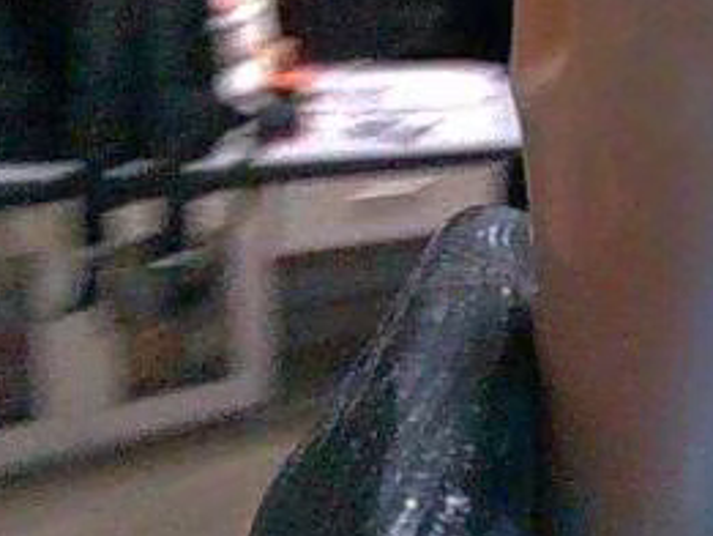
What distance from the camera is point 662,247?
0.060m

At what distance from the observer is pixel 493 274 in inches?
3.00

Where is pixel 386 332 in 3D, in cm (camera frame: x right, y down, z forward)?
(0.2, 0.4, 7.6)

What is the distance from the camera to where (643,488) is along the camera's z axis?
0.068 m

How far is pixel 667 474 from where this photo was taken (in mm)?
67

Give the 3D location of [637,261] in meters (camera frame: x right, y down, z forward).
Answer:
(0.016, 0.000, 0.061)

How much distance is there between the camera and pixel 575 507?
0.239 ft

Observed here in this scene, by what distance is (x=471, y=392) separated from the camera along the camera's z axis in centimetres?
6.8

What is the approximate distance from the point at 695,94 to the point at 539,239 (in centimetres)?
1.5

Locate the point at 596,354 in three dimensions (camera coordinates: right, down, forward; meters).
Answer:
(0.014, 0.005, 0.066)

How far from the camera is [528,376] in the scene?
0.071 metres

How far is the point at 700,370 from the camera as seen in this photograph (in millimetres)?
63

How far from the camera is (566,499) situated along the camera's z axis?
73 millimetres
